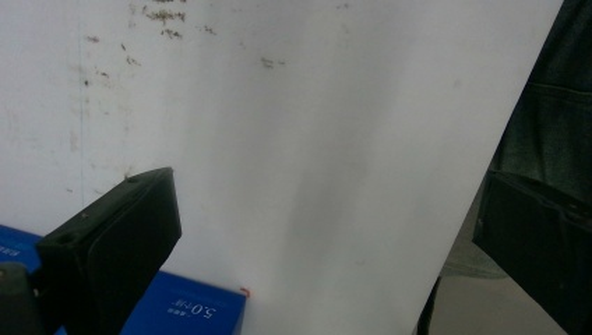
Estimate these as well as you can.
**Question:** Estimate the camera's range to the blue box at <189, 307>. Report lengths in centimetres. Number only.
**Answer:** 23.9

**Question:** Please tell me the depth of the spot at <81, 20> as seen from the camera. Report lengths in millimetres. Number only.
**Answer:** 209

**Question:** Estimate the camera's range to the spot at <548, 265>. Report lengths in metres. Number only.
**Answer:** 0.072

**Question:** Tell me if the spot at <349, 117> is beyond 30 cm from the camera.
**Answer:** no

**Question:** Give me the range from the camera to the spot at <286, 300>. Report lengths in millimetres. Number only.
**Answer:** 260

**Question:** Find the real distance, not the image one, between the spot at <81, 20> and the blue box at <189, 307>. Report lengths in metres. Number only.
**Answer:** 0.225

